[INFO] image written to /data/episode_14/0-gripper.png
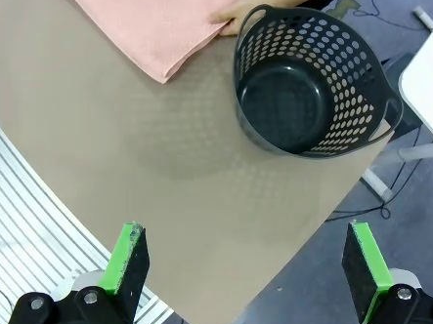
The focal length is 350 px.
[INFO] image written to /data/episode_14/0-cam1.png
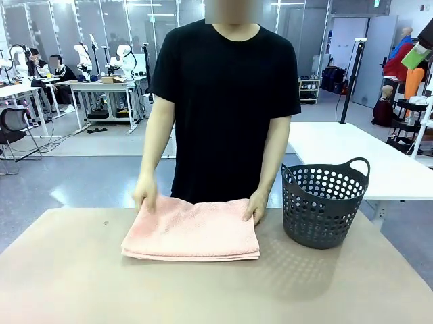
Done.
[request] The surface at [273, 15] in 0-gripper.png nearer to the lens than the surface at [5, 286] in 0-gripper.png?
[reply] Yes
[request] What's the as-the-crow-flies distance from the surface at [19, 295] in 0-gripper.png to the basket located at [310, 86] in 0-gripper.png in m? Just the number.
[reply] 0.875
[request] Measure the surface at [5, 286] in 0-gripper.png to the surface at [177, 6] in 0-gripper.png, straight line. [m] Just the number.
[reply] 0.813
